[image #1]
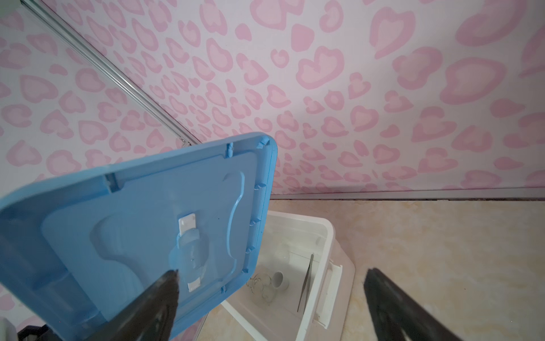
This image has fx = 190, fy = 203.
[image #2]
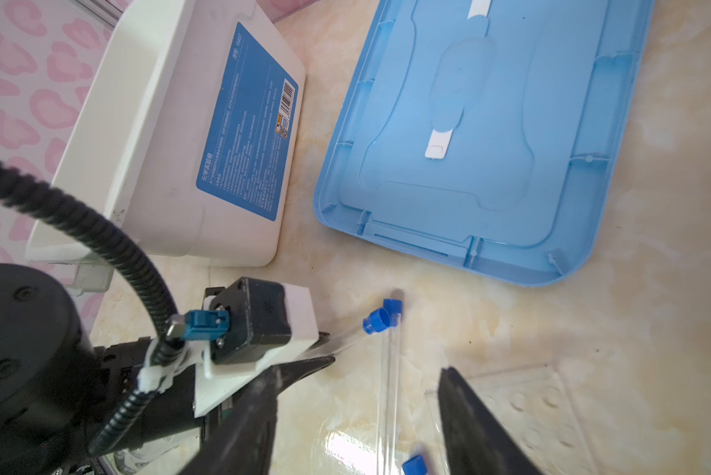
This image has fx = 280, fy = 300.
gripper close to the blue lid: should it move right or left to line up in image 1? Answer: left
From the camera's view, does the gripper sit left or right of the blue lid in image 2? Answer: left
